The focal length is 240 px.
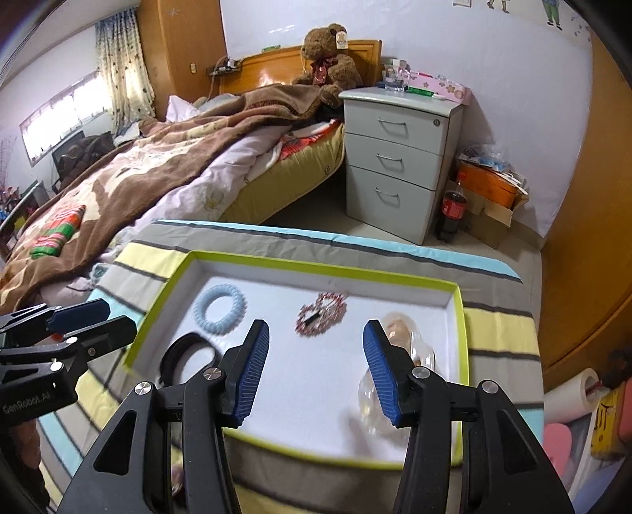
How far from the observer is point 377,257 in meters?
0.259

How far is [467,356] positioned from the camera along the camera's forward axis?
14.3cm

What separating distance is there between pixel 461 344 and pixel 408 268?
0.107m

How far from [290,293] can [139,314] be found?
0.185m

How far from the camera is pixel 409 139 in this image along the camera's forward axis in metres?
0.687

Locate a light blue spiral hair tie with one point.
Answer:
(220,309)

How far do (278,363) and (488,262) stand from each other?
0.858 feet

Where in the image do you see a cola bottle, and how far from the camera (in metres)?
[452, 211], 0.830 metres

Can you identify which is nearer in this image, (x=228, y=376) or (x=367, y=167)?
(x=228, y=376)

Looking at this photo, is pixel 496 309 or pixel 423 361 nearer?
pixel 423 361

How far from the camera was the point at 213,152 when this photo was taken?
617mm

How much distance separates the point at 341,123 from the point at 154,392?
1024mm

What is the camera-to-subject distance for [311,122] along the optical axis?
0.862m

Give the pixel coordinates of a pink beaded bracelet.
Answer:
(322, 314)

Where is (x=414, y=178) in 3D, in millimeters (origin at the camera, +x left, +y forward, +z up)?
(-359, 775, 312)

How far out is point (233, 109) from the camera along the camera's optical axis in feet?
3.222

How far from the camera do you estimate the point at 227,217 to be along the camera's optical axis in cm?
64.9

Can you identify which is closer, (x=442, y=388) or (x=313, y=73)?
(x=442, y=388)

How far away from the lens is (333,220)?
43.38 inches

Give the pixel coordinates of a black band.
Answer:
(174, 356)

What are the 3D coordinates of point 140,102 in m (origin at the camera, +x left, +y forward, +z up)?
(1.749, 1.550, 1.644)
